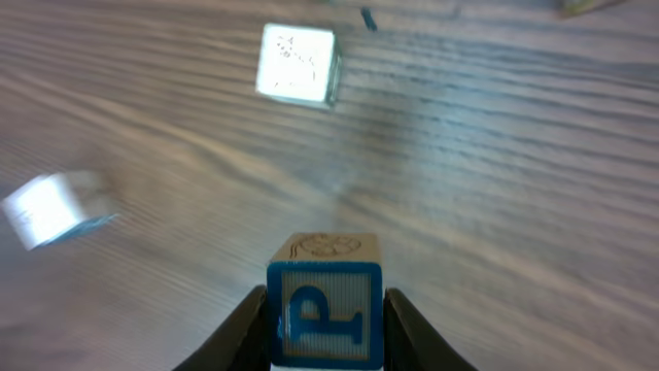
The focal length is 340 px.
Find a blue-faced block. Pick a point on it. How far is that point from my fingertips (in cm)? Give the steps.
Where the fingertips would meet: pixel (325, 306), depth ≈ 9.5 cm
Blue-faced block: pixel (323, 268), depth ≈ 8.6 cm
Forward = object depth − fingertip depth = 8.6 − 9.5 = -0.9 cm
Right of the fingertips ≈ -0.1 cm
Down from the fingertips ≈ -1.3 cm
Straight-line distance = √(forward² + right² + down²) = √((-0.9)² + (-0.1)² + (-1.3)²) = 1.6 cm
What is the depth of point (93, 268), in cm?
21.2
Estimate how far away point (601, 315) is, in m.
0.164
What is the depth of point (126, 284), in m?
0.209
